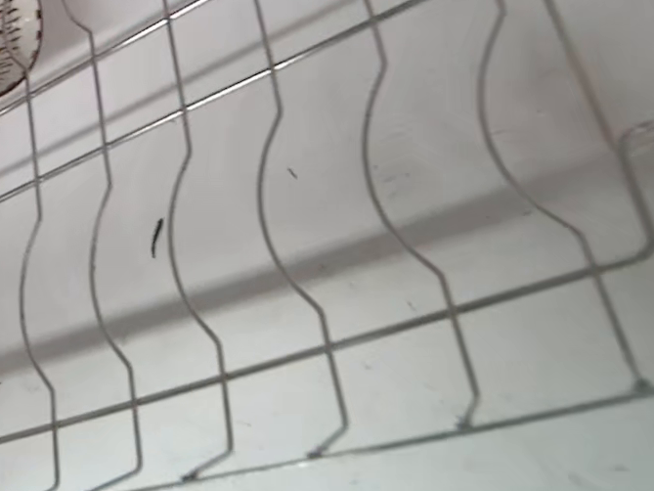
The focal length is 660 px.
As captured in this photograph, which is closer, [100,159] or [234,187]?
[234,187]

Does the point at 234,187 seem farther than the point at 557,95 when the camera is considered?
Yes

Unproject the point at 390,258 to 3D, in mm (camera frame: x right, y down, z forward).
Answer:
(19, 3, 238)

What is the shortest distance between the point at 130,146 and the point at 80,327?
0.078 m

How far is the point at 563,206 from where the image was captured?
0.224 metres

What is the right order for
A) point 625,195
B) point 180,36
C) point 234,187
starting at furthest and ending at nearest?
1. point 180,36
2. point 234,187
3. point 625,195

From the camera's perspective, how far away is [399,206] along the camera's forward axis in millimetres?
239

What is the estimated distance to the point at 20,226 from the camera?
0.298m

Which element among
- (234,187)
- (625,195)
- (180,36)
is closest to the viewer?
(625,195)

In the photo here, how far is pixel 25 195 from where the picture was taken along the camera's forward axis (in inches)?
11.86

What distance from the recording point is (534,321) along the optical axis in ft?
0.729

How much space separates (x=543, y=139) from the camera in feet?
0.752

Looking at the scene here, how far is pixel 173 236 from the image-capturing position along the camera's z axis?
0.267m

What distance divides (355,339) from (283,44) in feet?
0.369

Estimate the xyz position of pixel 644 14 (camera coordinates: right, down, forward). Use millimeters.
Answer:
(96, -69, 227)

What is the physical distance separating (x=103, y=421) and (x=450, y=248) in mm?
151

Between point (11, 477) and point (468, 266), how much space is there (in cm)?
20.8

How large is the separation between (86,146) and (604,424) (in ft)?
0.737

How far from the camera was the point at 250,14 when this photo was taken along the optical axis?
0.895 ft

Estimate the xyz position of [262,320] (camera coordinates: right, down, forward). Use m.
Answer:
(-0.026, 0.025, 0.249)

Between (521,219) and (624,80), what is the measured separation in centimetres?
5.0

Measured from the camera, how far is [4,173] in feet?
1.014

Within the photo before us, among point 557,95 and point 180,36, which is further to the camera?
point 180,36
